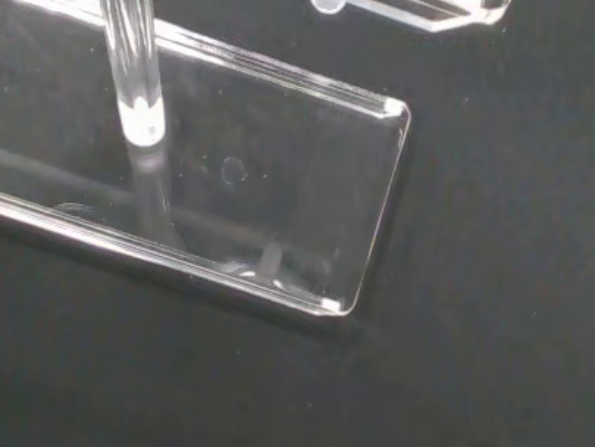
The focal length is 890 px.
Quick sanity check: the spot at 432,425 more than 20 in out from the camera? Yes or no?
No.

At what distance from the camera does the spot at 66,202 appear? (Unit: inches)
13.7 in.

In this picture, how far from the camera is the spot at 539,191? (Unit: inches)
14.6 in.

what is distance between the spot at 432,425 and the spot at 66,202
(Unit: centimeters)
16.3 cm.

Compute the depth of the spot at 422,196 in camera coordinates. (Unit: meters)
0.366 m.

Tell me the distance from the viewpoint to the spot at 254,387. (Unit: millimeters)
330 mm.

